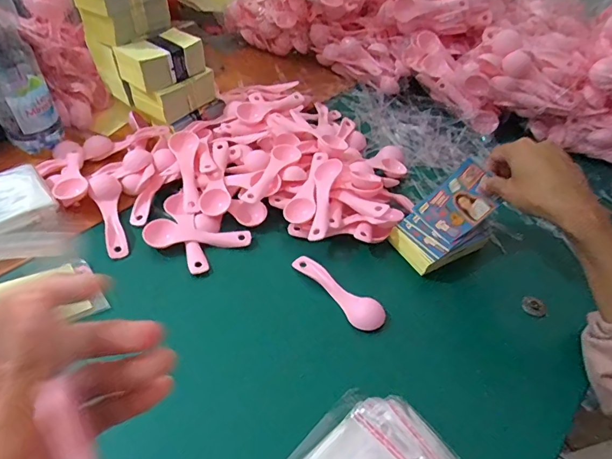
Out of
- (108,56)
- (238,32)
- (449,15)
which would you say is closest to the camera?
(108,56)

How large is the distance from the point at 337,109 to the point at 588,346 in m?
0.480

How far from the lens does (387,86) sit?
698 millimetres

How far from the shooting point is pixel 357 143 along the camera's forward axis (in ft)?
1.973

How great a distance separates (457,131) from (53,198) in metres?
0.558

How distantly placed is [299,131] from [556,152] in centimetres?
29.2

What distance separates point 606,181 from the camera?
56.6 cm

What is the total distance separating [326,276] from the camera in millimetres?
439

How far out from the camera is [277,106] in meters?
0.611

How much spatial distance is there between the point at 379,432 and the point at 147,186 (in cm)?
36.2

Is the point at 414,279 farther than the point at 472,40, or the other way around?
the point at 472,40

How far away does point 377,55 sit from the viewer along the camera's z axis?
2.311 ft

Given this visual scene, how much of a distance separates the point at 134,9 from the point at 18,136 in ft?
0.691

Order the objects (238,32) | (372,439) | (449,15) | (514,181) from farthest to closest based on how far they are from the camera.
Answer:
(238,32) > (449,15) > (514,181) > (372,439)

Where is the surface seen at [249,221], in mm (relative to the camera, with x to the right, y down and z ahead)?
(-65, -9, 488)

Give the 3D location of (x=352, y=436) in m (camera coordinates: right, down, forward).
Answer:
(0.036, 0.160, 0.327)

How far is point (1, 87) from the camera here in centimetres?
47.0

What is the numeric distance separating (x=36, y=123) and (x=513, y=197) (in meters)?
0.535

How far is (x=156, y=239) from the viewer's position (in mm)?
456

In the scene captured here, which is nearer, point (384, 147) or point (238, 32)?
point (384, 147)

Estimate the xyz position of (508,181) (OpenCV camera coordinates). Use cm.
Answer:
(18.4, -4.4, 39.1)

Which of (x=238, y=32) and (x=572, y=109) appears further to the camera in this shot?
(x=238, y=32)

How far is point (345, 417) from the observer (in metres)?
0.341
